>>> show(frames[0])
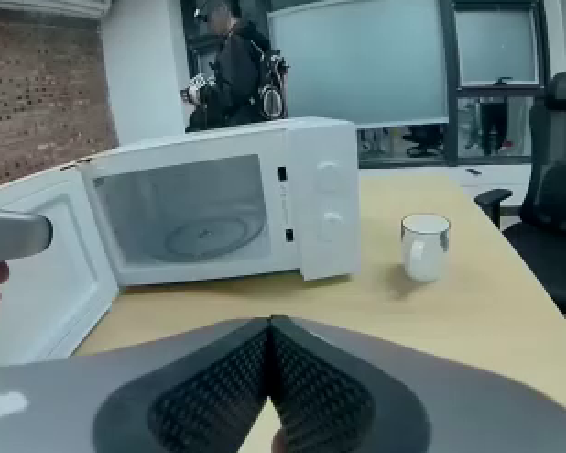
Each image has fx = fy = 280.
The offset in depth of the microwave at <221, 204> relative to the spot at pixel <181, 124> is -2.1 m.
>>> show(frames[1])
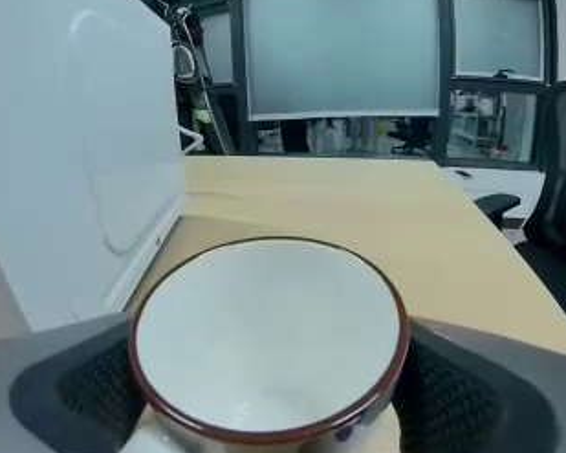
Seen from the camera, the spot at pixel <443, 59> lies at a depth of 1.7 m.
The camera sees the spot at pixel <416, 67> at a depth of 1.8 m.
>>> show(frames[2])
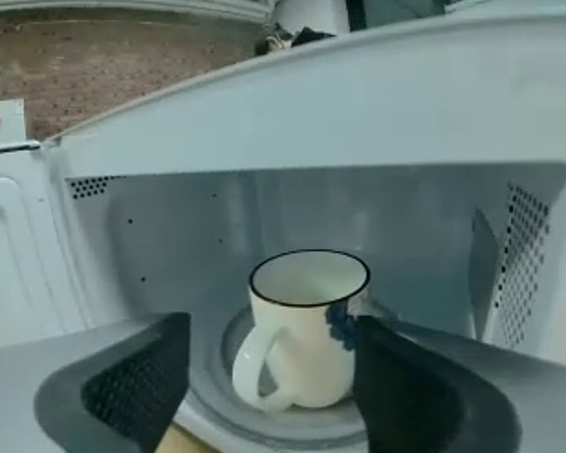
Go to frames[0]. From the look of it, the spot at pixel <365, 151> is 2.6 m from the camera.
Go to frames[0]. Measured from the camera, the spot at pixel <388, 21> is 2.0 m away.
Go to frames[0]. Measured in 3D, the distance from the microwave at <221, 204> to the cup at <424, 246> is 0.5 m.
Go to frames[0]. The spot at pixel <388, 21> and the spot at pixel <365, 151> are 1.2 m apart.
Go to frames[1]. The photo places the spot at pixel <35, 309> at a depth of 0.1 m.
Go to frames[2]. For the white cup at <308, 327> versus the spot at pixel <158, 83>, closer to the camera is the white cup at <308, 327>.
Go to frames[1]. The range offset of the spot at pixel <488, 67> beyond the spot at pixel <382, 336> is 1.6 m.
